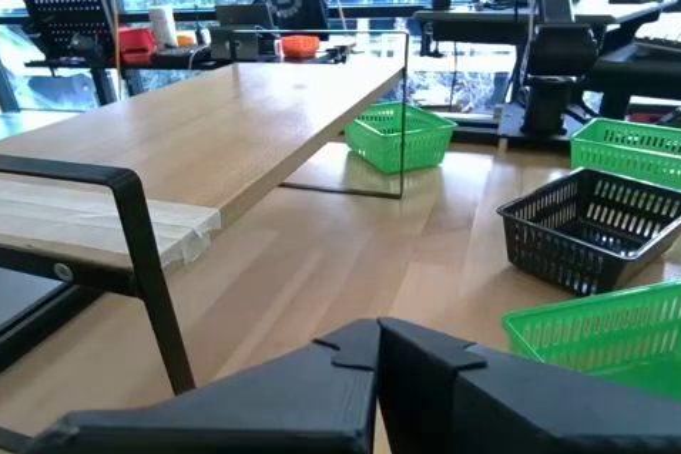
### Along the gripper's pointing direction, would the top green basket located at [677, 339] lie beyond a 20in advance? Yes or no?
No

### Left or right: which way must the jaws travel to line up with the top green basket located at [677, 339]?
Right

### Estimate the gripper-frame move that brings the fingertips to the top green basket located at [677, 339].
Right: 8.9in, down: 4.1in and forward: 7.1in

